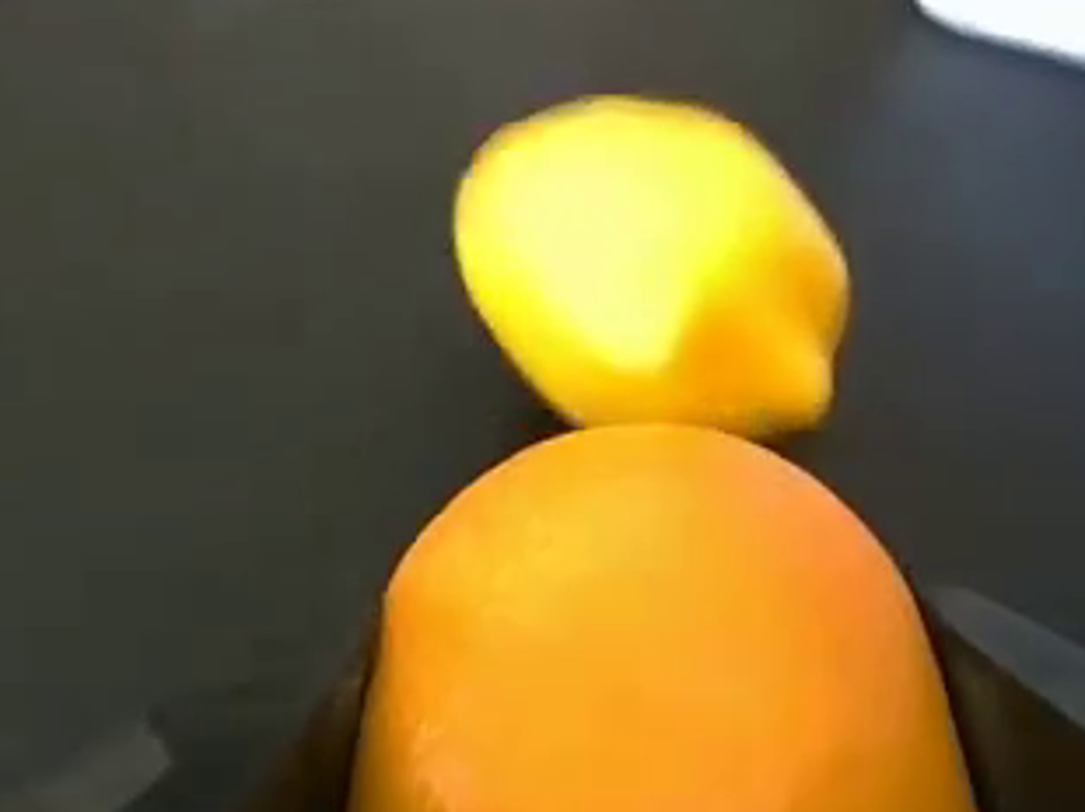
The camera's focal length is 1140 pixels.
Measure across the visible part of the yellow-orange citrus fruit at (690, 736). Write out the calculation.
Real span ≈ 4.4 cm
Opposite edges: (362, 736), (953, 736)
Span in the image = 953 - 362 = 591 px
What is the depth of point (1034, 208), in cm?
23.1
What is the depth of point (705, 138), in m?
0.163
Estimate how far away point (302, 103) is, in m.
0.274
